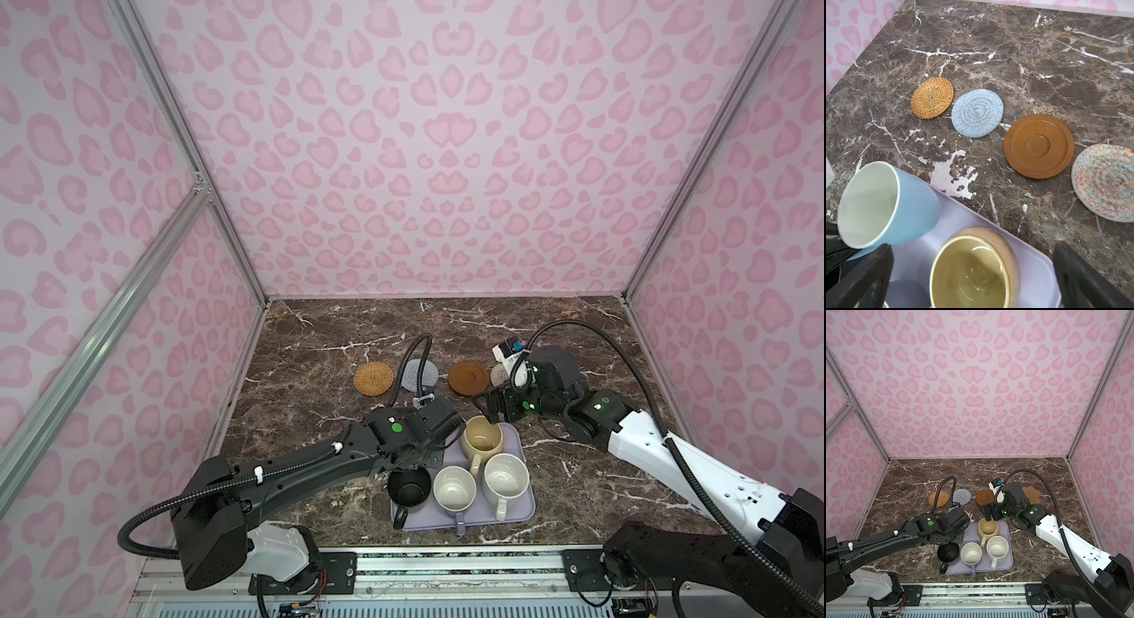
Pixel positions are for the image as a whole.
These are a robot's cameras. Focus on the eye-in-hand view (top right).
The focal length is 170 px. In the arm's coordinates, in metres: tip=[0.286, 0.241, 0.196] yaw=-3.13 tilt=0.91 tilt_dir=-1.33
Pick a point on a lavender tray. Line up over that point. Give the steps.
Lavender tray: pixel (1033, 266)
Going straight down, the gripper lands at: (996, 242)
Offset right in the image ≈ 0.038 m
Offset up in the image ≈ -0.030 m
Image right, in the arm's axes = (cos(yaw), sin(yaw)) = (cos(-3.13), sin(-3.13)) = (-1.000, -0.012)
Image up, in the arm's axes = (-sin(yaw), cos(yaw)) = (0.012, -1.000)
Move = offset right × image right + offset up × image up = 0.038 × (-1.000, -0.012) + (-0.030) × (0.012, -1.000) = (-0.038, 0.030) m
New position = tip + move = (0.286, 0.241) + (-0.038, 0.030) = (0.248, 0.271) m
Distance to move = √((-0.038)² + 0.030²) = 0.048 m
Lined up before the move (within 0.02 m)? 0.048 ≥ 0.02, so no
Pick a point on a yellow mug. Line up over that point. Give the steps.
Yellow mug: pixel (974, 269)
Going straight down, the gripper lands at: (996, 242)
Offset right in the image ≈ -0.040 m
Offset up in the image ≈ -0.034 m
Image right, in the arm's axes = (cos(yaw), sin(yaw)) = (cos(-3.13), sin(-3.13)) = (-1.000, -0.012)
Image up, in the arm's axes = (-sin(yaw), cos(yaw)) = (0.012, -1.000)
Move = offset right × image right + offset up × image up = -0.040 × (-1.000, -0.012) + (-0.034) × (0.012, -1.000) = (0.040, 0.034) m
New position = tip + move = (0.286, 0.241) + (0.040, 0.034) = (0.326, 0.275) m
Distance to move = √(0.040² + 0.034²) = 0.052 m
Lined up before the move (within 0.02 m)? 0.052 ≥ 0.02, so no
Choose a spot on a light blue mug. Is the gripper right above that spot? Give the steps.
Light blue mug: pixel (897, 203)
Going straight down, the gripper lands at: (996, 242)
Offset right in the image ≈ -0.084 m
Offset up in the image ≈ 0.034 m
Image right, in the arm's axes = (cos(yaw), sin(yaw)) = (cos(-3.13), sin(-3.13)) = (-1.000, -0.012)
Image up, in the arm's axes = (-sin(yaw), cos(yaw)) = (0.012, -1.000)
Move = offset right × image right + offset up × image up = -0.084 × (-1.000, -0.012) + 0.034 × (0.012, -1.000) = (0.084, -0.033) m
New position = tip + move = (0.286, 0.241) + (0.084, -0.033) = (0.370, 0.208) m
Distance to move = √(0.084² + (-0.033)²) = 0.090 m
Lined up (within 0.02 m)? 0.090 ≥ 0.02, so no
